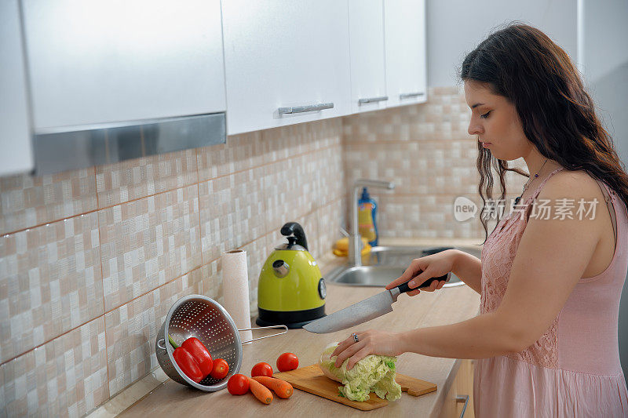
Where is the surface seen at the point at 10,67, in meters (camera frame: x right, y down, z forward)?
(-0.34, -0.16, 0.76)

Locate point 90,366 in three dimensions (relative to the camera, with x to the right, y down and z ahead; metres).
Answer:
(-0.47, 0.33, 1.40)

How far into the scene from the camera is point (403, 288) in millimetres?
1620

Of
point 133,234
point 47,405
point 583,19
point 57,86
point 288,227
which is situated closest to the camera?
point 57,86

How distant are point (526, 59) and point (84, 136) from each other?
0.91 m

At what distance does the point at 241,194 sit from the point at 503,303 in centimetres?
102

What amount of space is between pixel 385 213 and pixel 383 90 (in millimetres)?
952

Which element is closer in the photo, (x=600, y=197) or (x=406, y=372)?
(x=600, y=197)

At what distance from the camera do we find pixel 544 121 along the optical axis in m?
1.35

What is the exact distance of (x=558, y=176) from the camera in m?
1.34

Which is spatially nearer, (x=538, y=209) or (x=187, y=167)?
(x=538, y=209)

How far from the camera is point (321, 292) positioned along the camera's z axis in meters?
1.96

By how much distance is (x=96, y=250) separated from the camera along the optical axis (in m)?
1.41

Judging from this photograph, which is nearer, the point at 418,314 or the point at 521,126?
the point at 521,126

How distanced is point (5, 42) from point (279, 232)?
5.41 ft

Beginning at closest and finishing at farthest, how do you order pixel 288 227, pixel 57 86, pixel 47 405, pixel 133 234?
pixel 57 86
pixel 47 405
pixel 133 234
pixel 288 227

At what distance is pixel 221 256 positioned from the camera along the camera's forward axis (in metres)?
1.84

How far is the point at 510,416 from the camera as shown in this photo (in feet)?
4.88

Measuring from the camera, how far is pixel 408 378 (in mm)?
1548

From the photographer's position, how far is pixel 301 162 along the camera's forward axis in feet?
8.54

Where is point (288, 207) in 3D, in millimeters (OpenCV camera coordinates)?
(-94, -6, 2461)

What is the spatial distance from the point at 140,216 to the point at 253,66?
0.46 m

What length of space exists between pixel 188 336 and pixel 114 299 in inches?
8.5
